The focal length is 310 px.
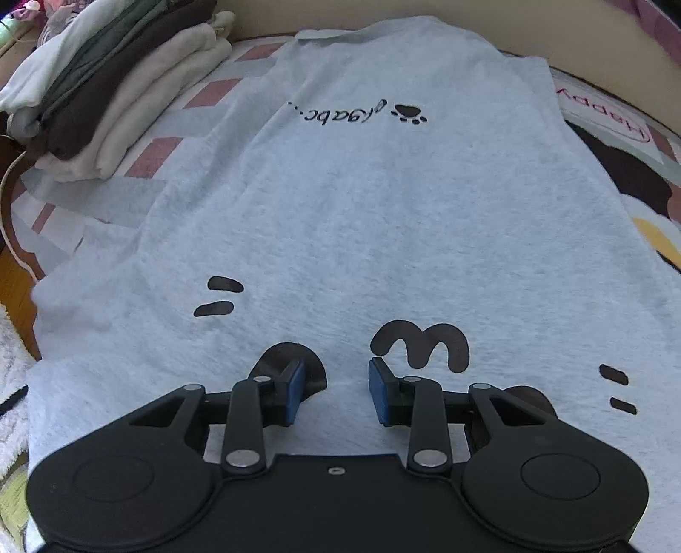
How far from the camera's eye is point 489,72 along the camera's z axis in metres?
0.26

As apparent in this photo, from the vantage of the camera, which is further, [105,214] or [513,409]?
[105,214]

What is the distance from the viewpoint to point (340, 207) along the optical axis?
20.5cm

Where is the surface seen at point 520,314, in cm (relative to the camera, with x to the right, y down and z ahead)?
(10.0, 0.8, 15.1)

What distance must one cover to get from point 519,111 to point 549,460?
0.30m

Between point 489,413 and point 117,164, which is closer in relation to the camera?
point 489,413

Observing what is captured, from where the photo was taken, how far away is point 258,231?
21.1cm

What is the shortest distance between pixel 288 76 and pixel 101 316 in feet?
1.07

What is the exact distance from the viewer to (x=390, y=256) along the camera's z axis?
181 millimetres

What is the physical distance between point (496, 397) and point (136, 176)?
0.38 meters

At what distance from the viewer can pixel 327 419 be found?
13.3 cm

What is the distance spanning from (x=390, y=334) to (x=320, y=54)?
0.37m

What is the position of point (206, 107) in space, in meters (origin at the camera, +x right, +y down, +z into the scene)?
(-0.158, -0.236, 0.319)

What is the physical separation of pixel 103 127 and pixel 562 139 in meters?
0.50

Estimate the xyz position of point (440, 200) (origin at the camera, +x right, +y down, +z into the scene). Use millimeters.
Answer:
(68, -64, 192)

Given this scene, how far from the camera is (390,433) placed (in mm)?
126

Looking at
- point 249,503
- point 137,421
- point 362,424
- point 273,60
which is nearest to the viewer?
point 249,503

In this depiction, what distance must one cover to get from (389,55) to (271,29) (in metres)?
0.27

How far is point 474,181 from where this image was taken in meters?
0.19

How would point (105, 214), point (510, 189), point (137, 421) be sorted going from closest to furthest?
point (137, 421)
point (510, 189)
point (105, 214)

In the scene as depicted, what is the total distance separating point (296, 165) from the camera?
234mm

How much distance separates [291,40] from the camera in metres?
0.36

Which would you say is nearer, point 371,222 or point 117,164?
point 371,222
